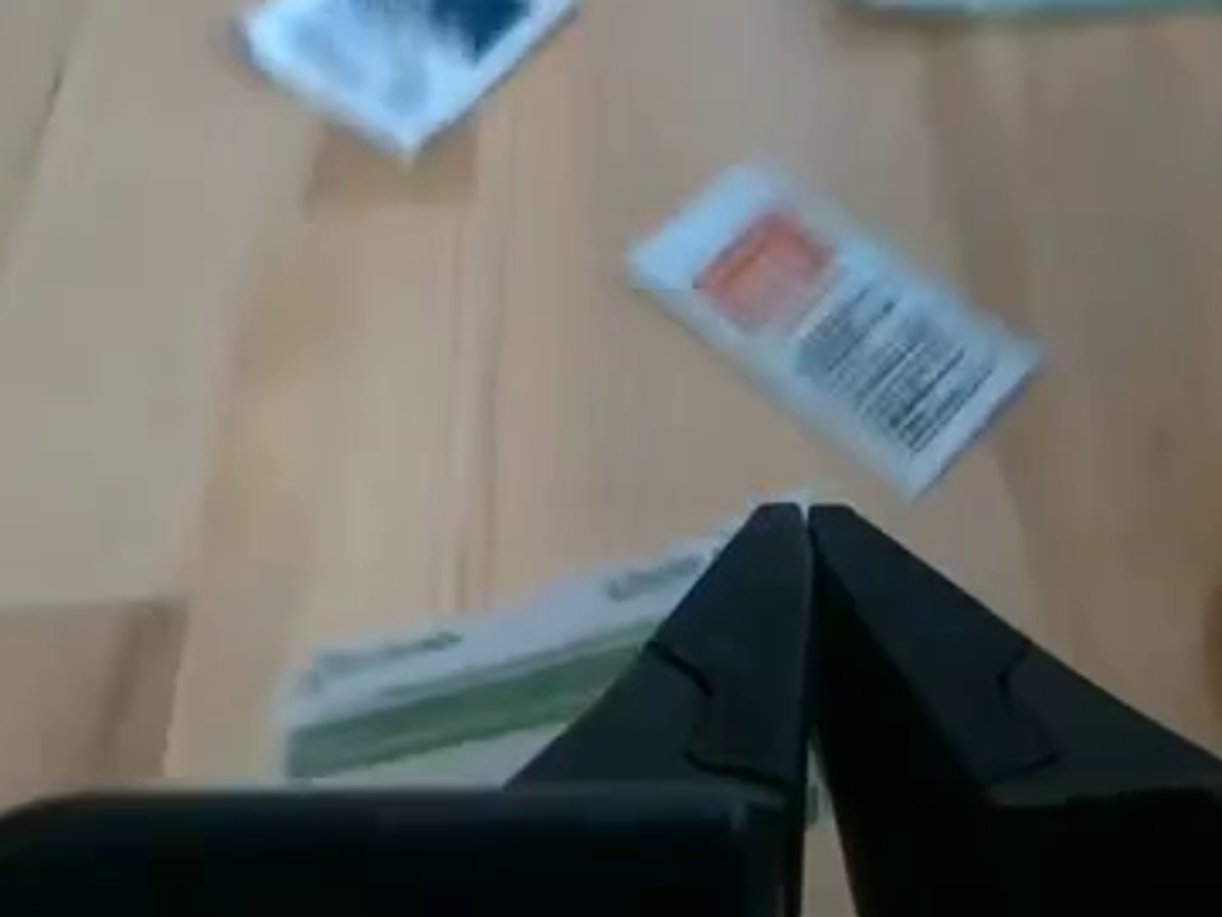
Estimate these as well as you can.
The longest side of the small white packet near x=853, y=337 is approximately 6 cm.
